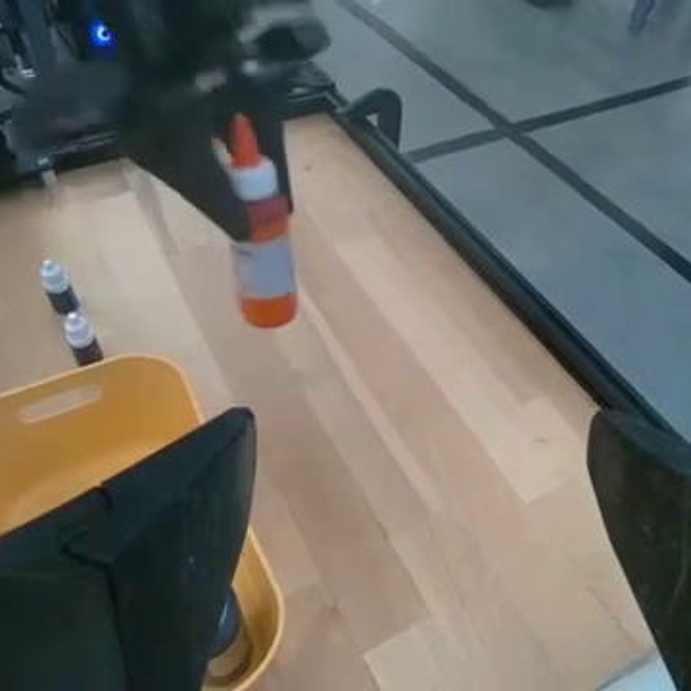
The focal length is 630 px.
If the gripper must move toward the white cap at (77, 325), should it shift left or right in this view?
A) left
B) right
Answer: A) left
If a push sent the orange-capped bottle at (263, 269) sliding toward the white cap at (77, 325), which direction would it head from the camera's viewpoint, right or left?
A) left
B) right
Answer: A) left
